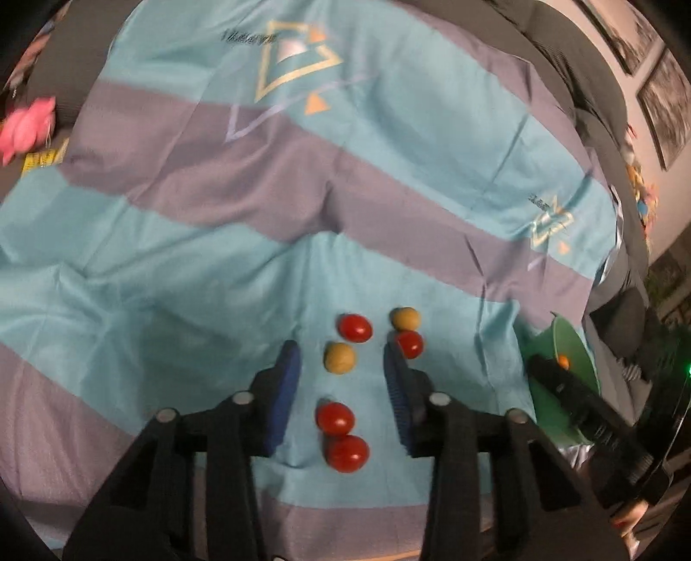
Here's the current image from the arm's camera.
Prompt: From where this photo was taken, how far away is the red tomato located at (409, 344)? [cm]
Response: Looks like 24 centimetres.

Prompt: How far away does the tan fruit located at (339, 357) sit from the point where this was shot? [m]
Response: Roughly 0.20 metres from the viewpoint.

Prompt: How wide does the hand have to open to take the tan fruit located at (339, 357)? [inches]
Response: 1 inch or so.

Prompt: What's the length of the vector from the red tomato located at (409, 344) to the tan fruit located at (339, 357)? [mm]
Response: About 73 millimetres.

